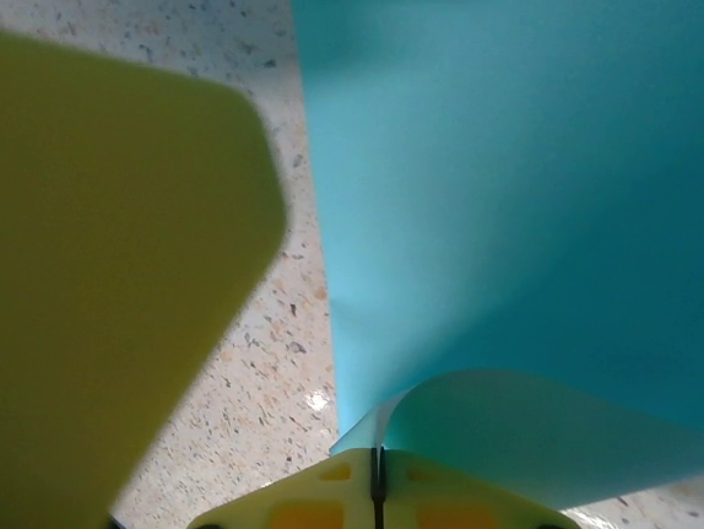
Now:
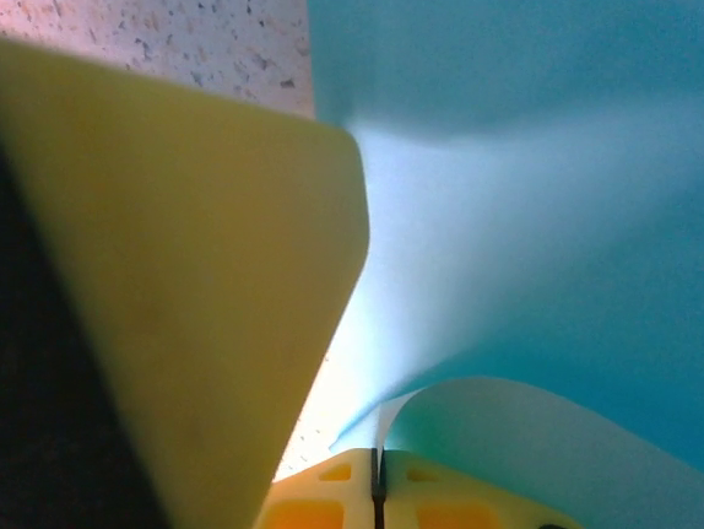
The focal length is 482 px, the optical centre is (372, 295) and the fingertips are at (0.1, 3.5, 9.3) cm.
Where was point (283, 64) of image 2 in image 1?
[265, 47]
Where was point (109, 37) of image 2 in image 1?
[117, 47]
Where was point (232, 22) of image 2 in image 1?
[219, 17]
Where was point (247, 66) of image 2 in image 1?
[235, 54]
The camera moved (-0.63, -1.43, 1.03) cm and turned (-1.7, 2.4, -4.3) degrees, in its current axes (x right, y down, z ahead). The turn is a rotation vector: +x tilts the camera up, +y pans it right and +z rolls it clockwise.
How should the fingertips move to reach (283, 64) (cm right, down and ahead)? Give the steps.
In image 1: (265, 47)
Lens distortion: small
Corrected for the turn = (265, 47) rotated by (1.7, -2.4, 4.3) degrees = (262, 18)
Shift in y = 18 - 64 = -46 px
Pixels from centre = 18 - 295 = -277 px
Depth = (focal length * move down - pixels from centre * move ahead) / shift = (482 * (-1.43) - (-277) * 1.03) / (-46) = (-689.26 - (-285.31)) / (-46) = -403.95 / (-46) = 8.8 cm
Right of the camera = (x - centre x) * depth / focal length = (283 - 372) * 8.8 / 482 = -1.6 cm
Down from the camera = (y - centre y) * depth / focal length = (64 - 295) * 8.8 / 482 = -4.2 cm
Offset = (right, down, depth) - fingertips = (-1.6, -4.2, 8.8) - (0.1, 3.5, 9.3) = (-1.7, -7.7, -0.5) cm
Between the fingers? no
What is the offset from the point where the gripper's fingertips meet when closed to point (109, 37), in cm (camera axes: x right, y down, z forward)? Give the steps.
In image 1: (117, 47)
Lens distortion: small
Corrected for the turn = (117, 47) rotated by (1.7, -2.4, 4.3) degrees = (107, 3)
Shift in y = 3 - 37 = -34 px
Pixels from centre = 3 - 295 = -292 px
Depth = (focal length * move down - pixels from centre * move ahead) / shift = (482 * (-1.43) - (-292) * 1.03) / (-34) = (-689.26 - (-300.76)) / (-34) = -388.5 / (-34) = 11.4 cm
Right of the camera = (x - centre x) * depth / focal length = (109 - 372) * 11.4 / 482 = -6.2 cm
Down from the camera = (y - centre y) * depth / focal length = (37 - 295) * 11.4 / 482 = -6.1 cm
Offset = (right, down, depth) - fingertips = (-6.2, -6.1, 11.4) - (0.1, 3.5, 9.3) = (-6.3, -9.6, 2.1) cm
Between the fingers? no
